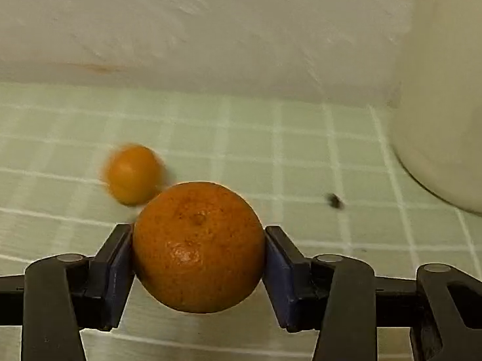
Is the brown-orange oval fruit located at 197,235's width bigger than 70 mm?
No

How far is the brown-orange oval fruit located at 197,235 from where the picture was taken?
4.9 in

